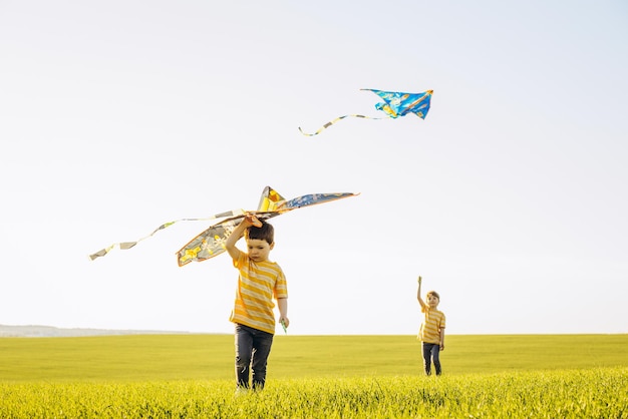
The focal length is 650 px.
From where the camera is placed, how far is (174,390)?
9500mm

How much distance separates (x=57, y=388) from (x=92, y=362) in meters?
13.4

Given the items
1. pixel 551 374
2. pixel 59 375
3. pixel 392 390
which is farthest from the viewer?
pixel 59 375

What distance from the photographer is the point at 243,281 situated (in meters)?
8.32

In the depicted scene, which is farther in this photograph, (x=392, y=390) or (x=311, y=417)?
(x=392, y=390)

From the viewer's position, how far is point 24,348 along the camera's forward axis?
98.7ft

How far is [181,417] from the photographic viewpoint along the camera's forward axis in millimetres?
6145

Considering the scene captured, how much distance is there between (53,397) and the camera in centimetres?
875

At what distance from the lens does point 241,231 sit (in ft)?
26.9

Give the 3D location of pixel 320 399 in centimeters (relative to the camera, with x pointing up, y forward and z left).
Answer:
(-225, 771, -8)

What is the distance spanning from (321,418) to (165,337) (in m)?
34.0

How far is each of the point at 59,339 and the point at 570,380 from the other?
106ft

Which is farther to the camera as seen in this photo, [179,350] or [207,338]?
[207,338]

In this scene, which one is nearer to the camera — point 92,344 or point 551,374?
point 551,374

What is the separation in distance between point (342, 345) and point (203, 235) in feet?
75.3

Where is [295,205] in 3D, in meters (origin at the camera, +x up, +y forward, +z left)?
(0.04, 8.20, 0.23)

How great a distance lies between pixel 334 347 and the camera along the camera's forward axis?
29.5 m

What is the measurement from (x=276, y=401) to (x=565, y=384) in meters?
4.80

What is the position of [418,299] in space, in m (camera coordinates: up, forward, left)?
(-1.95, 14.14, -2.27)

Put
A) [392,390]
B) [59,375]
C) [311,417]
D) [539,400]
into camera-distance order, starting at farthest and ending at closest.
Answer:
[59,375] > [392,390] > [539,400] > [311,417]

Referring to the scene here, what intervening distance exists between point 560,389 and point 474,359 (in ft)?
49.5

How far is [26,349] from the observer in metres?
29.5

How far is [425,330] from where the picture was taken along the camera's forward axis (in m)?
14.1
